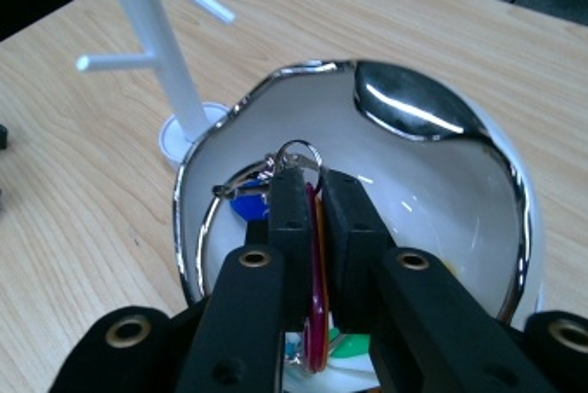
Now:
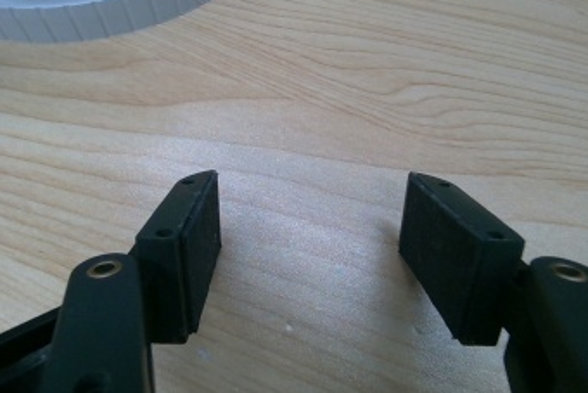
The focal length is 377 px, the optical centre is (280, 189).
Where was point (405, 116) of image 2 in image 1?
out of view
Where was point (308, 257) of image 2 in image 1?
out of view
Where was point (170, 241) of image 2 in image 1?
on the gripper
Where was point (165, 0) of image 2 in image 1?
out of view
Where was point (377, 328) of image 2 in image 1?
out of view
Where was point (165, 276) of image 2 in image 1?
on the gripper
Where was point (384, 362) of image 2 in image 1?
out of view
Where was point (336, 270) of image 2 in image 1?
out of view
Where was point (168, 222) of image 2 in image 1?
on the gripper
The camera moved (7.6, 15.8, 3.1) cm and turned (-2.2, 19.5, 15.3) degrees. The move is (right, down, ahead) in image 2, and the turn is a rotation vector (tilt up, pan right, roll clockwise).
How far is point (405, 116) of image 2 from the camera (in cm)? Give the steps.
In image 1: out of view, so can't triangulate
Estimated depth ≈ 13.2 cm
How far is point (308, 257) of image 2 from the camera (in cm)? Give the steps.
In image 1: out of view, so can't triangulate
Estimated depth ≈ 10.7 cm
